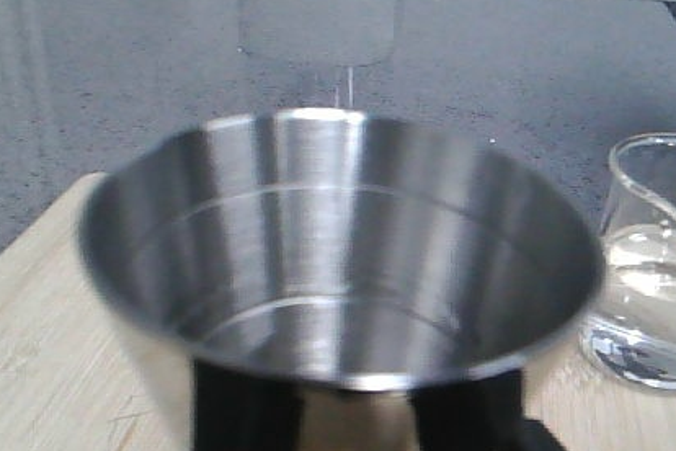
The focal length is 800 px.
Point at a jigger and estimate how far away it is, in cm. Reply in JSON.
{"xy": [335, 288], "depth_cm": 10.4}
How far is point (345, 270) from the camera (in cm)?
10.3
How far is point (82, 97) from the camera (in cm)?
43.2
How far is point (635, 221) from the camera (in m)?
0.217
